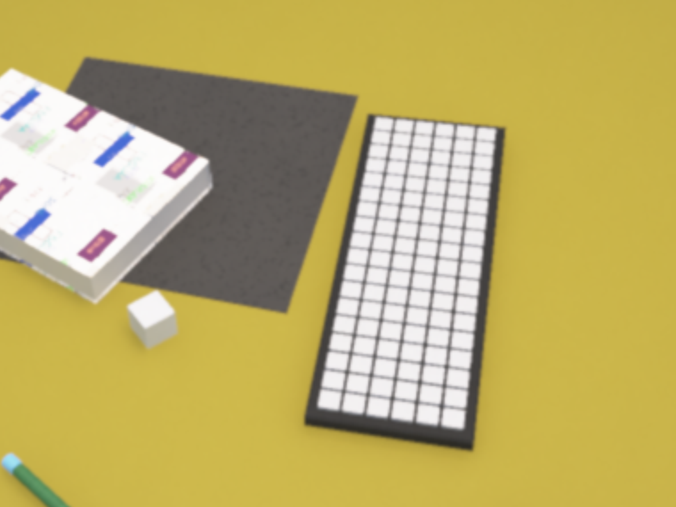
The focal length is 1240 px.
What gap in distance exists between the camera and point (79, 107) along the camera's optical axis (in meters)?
1.172

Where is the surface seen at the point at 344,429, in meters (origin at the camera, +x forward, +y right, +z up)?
(0.969, 0.004, -0.137)

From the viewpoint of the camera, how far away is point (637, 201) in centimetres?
114.5

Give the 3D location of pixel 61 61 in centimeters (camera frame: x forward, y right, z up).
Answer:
(127.5, -29.0, 20.2)

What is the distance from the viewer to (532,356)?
3.367 feet

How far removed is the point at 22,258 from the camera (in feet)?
3.553

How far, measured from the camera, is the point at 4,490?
3.052ft

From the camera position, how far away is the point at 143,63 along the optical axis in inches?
50.14

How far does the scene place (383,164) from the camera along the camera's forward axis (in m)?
1.150

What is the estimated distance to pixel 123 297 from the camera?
1061 mm

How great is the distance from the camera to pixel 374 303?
1039 millimetres

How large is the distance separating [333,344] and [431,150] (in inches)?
9.78

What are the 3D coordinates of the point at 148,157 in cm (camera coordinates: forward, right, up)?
(112.6, -17.4, 8.8)
